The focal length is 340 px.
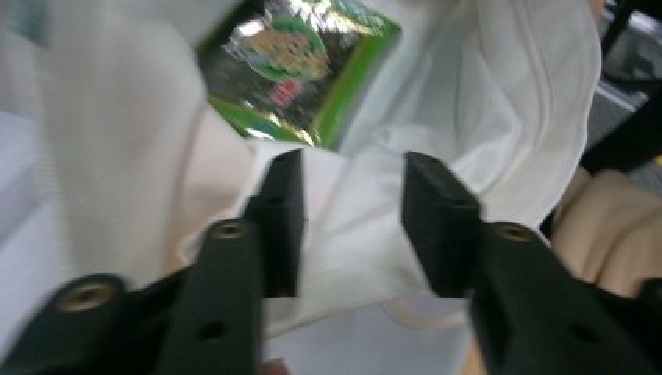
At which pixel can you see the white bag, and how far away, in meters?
(367, 211), 0.142 meters

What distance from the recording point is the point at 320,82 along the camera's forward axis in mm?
205

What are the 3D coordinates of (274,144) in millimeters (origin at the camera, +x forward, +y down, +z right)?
(160, -20, -27)

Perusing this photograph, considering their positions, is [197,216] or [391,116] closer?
[197,216]

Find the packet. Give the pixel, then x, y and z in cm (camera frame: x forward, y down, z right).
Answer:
(302, 66), at (20.8, -7.4, -1.8)

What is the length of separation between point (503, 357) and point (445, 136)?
0.504ft

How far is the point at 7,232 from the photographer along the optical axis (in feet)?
0.552

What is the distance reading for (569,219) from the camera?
29.9 cm

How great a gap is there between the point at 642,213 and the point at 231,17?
1.218ft

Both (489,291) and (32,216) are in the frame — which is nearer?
(489,291)

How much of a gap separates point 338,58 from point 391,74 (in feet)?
0.153

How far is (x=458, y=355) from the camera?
0.189 m

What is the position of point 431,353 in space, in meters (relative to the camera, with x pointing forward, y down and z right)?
(0.186, 0.091, 0.055)

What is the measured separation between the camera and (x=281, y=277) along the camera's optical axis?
8.6cm

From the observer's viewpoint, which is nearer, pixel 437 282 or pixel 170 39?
pixel 437 282

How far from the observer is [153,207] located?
12.5 centimetres

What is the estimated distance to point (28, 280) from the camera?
0.163 m

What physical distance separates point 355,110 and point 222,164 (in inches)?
4.29

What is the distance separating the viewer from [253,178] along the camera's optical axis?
14.7cm
